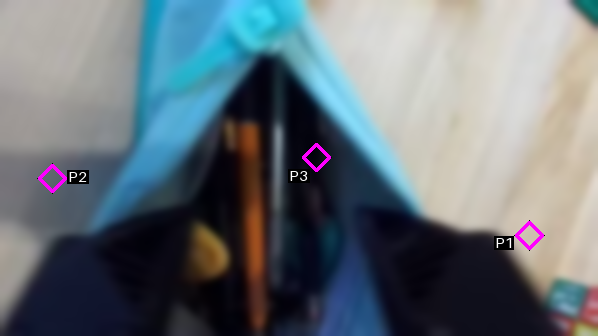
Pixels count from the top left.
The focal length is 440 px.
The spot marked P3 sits 0.238 meters from the camera.
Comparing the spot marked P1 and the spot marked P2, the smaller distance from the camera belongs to the spot marked P2.
